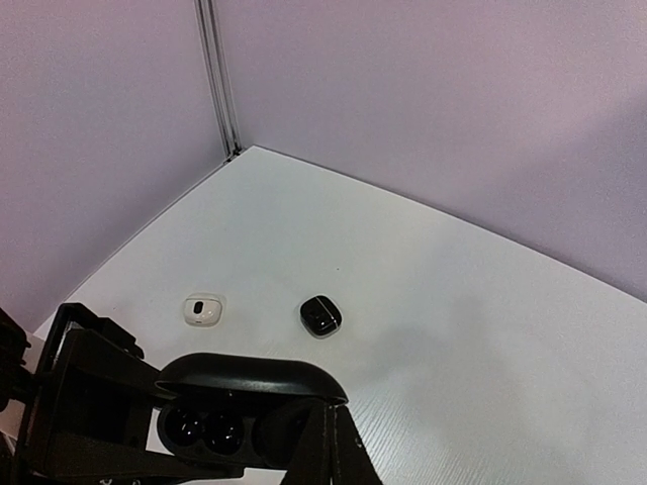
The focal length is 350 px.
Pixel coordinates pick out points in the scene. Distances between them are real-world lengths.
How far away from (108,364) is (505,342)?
1.475ft

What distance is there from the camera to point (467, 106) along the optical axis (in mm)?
446

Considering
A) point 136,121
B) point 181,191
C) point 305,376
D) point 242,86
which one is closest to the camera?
point 305,376

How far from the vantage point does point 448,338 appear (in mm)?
420

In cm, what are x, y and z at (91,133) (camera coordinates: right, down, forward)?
(-39.9, -18.3, 47.7)

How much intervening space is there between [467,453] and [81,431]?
1.221 ft

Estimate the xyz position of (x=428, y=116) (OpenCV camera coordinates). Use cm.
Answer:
(15.9, -19.2, 49.2)

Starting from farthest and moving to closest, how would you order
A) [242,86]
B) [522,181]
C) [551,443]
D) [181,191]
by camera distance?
[181,191] > [242,86] > [522,181] > [551,443]

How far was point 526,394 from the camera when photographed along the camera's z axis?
1.164ft

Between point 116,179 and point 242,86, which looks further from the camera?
point 242,86

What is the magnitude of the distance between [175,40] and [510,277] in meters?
0.723

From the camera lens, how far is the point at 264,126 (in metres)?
0.701

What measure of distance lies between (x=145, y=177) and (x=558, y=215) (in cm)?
75.5

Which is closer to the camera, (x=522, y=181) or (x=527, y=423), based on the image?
(x=527, y=423)

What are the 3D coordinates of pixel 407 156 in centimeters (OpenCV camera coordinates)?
(14.0, -14.4, 56.2)

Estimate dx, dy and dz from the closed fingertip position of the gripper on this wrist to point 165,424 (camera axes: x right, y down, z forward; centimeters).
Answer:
(-5.6, 1.0, 0.5)

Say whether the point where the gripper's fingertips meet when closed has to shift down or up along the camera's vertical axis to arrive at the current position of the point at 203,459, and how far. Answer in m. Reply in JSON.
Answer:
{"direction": "down", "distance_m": 0.021}

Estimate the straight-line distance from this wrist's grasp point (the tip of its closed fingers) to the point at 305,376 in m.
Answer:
0.015

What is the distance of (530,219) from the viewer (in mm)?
501

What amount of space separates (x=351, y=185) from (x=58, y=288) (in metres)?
0.594

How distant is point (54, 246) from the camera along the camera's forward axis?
47.9cm

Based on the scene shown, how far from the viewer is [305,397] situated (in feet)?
0.312

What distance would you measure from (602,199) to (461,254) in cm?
24.6

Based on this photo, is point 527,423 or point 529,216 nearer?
point 527,423

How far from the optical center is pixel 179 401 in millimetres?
104

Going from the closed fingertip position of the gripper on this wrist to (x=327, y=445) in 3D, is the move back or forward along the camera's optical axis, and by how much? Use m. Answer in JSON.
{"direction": "back", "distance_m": 0.022}

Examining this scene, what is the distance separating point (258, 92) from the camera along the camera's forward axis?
2.113 feet
